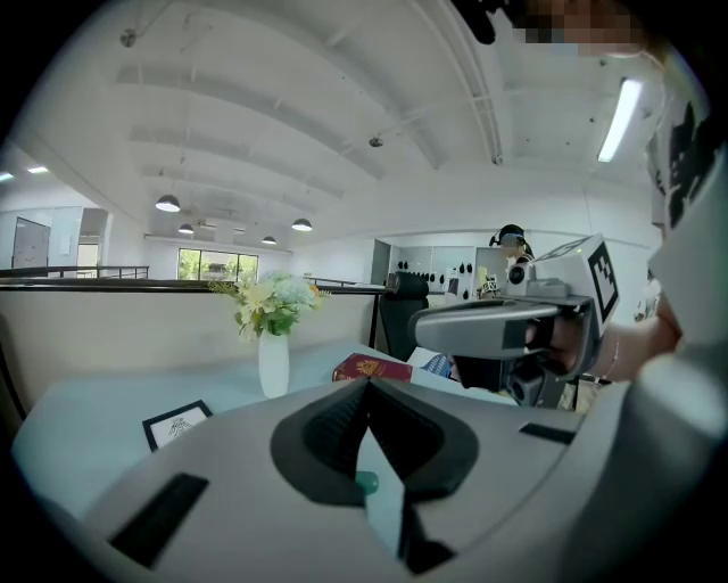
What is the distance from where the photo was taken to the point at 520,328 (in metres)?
0.075

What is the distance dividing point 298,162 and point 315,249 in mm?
2728

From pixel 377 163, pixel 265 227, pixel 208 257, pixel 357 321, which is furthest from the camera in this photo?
pixel 265 227

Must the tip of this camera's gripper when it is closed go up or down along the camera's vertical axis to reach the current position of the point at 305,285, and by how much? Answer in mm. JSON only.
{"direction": "up", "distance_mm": 69}

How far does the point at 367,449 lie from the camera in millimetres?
261

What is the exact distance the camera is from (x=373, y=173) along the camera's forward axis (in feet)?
11.517

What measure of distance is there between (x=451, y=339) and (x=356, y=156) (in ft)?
13.560

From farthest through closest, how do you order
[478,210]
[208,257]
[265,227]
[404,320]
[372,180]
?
[265,227] → [208,257] → [372,180] → [478,210] → [404,320]

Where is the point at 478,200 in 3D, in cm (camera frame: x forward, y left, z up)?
(252.5, -203.5, 164.0)

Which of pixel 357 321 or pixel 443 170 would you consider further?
pixel 443 170

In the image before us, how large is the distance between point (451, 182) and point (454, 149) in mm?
630

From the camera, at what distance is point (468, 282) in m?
4.175

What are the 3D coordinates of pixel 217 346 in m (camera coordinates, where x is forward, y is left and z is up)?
(0.450, 0.485, -0.180)

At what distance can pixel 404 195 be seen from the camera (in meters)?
3.414

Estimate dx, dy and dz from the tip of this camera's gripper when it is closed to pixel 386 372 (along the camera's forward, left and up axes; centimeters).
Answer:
(38.4, -5.8, -19.3)

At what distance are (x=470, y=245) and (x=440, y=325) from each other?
5.096 m

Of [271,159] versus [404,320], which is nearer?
[404,320]

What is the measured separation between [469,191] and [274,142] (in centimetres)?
386.1

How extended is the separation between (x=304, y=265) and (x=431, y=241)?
13.456 feet

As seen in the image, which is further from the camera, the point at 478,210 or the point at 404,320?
the point at 478,210

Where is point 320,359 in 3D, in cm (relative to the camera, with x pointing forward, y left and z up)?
(62.3, 17.1, -25.8)

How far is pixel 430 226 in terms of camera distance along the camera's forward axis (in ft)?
10.259

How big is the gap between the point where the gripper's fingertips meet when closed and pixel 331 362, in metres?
0.561

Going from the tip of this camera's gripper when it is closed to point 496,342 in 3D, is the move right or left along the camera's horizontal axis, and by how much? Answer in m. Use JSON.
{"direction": "right", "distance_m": 0.065}

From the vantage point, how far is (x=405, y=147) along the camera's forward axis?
261.5cm

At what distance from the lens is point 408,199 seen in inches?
132.15

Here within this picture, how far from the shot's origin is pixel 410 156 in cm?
283.8
